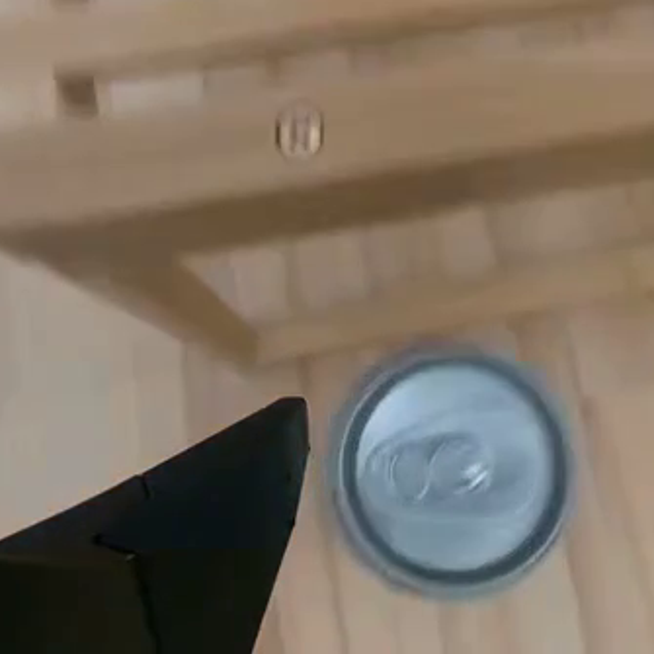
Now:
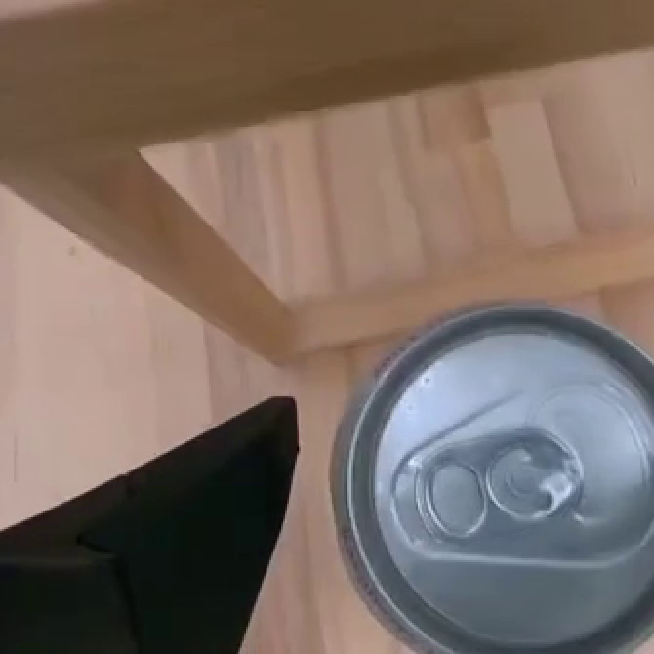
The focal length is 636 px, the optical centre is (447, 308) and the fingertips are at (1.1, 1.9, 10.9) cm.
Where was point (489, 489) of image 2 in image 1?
[430, 471]
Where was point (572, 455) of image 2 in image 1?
[486, 451]
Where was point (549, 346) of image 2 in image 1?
[474, 378]
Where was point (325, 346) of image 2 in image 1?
[283, 358]
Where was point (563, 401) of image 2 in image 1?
[482, 414]
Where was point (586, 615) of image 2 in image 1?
[493, 551]
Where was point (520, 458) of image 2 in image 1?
[452, 452]
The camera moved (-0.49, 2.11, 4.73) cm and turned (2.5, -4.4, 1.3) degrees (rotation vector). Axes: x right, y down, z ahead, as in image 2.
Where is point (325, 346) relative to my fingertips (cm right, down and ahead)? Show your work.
Match in image 1: (283, 358)
Lens distortion: small
Corrected for the turn = (283, 358) rotated by (-2.5, 4.4, -1.3) degrees = (335, 388)
Parallax in y = 388 - 346 = 42 px
Pixels from centre = 388 - 308 = 80 px
Depth = (focal length * move down - pixels from centre * move ahead) / parallax = (636 * 2.11 - 80 * 4.73) / 42 = (1341.96 - 378.4) / 42 = 963.56 / 42 = 22.9 cm
Right of the camera = (x - centre x) * depth / focal length = (325 - 447) * 22.9 / 636 = -4.4 cm
Down from the camera = (y - centre y) * depth / focal length = (346 - 308) * 22.9 / 636 = 1.4 cm
From the fingertips = (right, down, depth) - fingertips = (-4.4, 1.4, 22.9) - (1.1, 1.9, 10.9) = (-5.5, -0.5, 12.0) cm
Would the fingertips close on that exact spot? no
